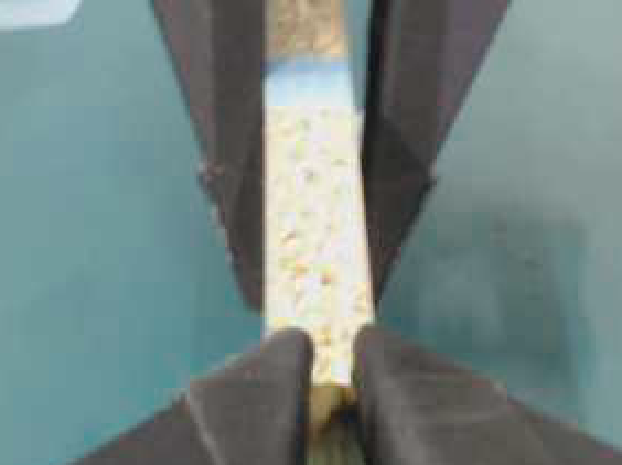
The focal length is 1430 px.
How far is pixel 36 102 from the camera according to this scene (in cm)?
27.9

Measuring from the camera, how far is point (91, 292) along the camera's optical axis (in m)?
0.242

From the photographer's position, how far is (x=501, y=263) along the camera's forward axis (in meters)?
0.245

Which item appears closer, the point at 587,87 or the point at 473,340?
the point at 473,340

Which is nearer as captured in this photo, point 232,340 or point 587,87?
point 232,340

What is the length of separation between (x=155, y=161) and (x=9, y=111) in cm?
3.3

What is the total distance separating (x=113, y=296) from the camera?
0.792 ft

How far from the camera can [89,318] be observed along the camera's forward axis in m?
0.238

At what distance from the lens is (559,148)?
10.48 inches

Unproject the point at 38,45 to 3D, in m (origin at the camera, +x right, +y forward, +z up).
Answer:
(-0.055, 0.292, 0.038)

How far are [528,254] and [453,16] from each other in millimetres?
68

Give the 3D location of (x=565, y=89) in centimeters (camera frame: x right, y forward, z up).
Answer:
(4.9, 27.9, 2.7)

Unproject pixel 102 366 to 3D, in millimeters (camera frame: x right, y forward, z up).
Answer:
(-34, 230, -22)

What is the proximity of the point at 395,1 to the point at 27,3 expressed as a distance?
13.4 centimetres

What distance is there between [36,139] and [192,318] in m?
0.056

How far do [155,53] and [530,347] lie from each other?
103 mm

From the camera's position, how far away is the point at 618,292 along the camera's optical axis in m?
0.239

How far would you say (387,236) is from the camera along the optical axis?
0.658ft

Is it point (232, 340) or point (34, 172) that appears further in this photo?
point (34, 172)

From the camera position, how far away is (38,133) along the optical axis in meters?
0.273

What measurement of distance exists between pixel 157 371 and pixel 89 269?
0.088 ft
